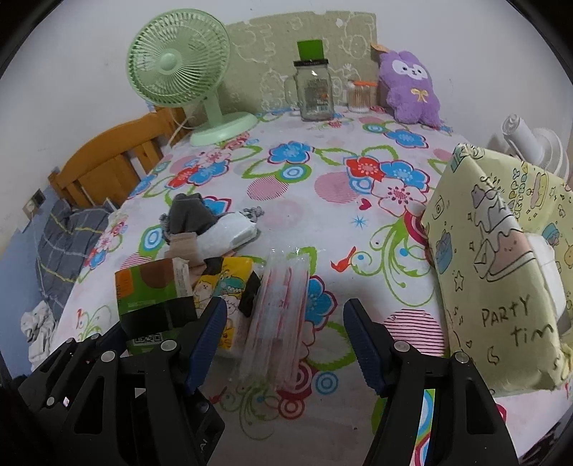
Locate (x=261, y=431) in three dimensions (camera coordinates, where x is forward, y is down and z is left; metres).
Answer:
(0.106, 0.121, 0.015)

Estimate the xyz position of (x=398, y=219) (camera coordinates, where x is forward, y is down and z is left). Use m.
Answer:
(0.203, -0.027, -0.116)

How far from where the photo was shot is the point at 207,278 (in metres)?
0.17

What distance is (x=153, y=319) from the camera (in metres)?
0.11

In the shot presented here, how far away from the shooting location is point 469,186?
0.314 feet

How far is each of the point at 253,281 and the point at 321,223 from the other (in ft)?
0.31

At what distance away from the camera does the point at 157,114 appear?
18.86 inches

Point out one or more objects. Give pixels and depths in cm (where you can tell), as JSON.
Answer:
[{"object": "clear sleeve", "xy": [279, 315]}, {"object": "jar", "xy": [315, 93], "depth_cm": 36.2}, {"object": "purple toy", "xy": [412, 90], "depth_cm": 32.5}, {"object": "flowered cloth", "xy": [322, 186], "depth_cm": 25.4}]

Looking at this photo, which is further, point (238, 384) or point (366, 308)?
point (366, 308)

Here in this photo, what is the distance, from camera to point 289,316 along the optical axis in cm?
15.6

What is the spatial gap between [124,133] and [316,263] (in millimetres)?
757

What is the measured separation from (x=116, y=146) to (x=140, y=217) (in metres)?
0.55

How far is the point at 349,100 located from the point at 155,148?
603 millimetres

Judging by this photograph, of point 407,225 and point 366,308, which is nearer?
point 366,308

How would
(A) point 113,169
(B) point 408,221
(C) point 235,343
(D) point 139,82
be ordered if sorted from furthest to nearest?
(A) point 113,169, (D) point 139,82, (B) point 408,221, (C) point 235,343

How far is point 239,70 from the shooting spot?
433 millimetres

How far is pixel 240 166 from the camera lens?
0.32 meters

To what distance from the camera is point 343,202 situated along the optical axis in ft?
0.76
